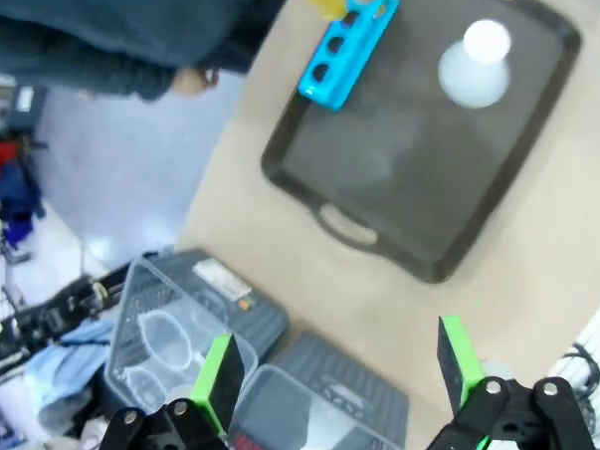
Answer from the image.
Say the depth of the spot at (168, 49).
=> It's 0.483 m away.
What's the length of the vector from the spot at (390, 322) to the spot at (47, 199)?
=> Just about 2.661 m.
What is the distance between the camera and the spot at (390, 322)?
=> It's about 0.478 m away.
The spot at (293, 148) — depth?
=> Estimated at 0.482 m.
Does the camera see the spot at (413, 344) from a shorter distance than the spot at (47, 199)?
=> yep
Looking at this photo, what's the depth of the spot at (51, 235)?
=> The camera is 2.256 m from the spot at (51, 235).
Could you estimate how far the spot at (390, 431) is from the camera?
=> That's 0.393 m.
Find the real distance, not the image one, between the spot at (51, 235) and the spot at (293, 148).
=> It comes to 2.569 m.
